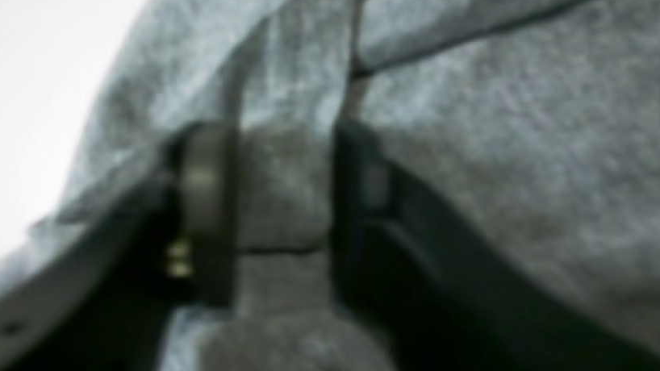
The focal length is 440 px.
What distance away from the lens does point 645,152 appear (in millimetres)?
114

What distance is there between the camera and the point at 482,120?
0.11 metres

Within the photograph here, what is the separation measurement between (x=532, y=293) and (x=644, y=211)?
6.6 centimetres

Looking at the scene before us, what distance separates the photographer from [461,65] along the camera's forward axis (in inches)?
4.56

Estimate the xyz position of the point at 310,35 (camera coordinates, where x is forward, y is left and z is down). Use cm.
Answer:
(11.4, 0.6, -3.9)

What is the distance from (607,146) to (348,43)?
0.07 m

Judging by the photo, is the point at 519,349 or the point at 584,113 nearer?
the point at 519,349

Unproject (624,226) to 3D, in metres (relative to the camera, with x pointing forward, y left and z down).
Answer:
(0.112, -0.068, 0.010)

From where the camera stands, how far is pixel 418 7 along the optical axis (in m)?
0.11

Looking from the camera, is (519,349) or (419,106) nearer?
(519,349)

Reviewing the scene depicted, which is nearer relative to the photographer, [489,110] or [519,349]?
[519,349]

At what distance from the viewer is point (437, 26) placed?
4.52 inches

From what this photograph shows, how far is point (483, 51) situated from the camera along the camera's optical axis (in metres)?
0.12

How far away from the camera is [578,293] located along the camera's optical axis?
108mm

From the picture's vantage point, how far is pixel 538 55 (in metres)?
0.12

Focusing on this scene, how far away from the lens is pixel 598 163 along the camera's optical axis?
0.11m

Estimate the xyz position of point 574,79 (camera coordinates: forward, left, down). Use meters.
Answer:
(0.116, -0.060, -0.026)

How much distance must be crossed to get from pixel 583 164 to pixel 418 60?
0.05 metres

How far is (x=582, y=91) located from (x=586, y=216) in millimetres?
31

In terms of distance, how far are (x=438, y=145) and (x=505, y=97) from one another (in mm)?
21

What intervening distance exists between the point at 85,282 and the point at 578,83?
0.12 metres
